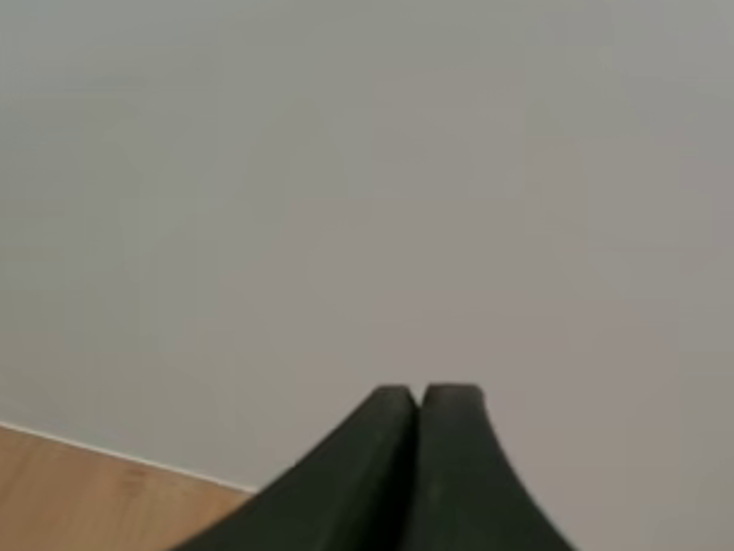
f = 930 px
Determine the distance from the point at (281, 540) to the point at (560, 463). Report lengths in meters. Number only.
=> 0.359
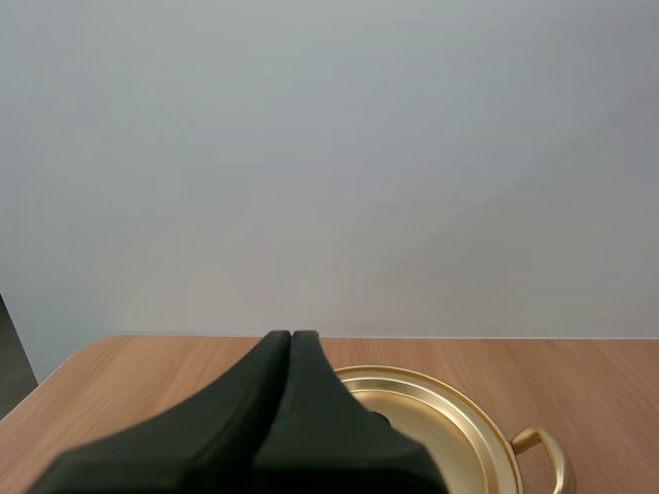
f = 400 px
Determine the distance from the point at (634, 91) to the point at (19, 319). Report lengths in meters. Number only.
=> 0.702
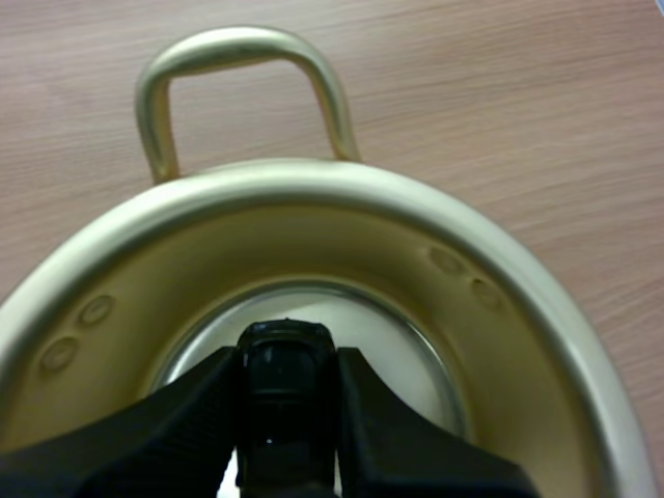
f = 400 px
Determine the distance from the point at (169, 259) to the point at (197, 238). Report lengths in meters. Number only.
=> 0.011
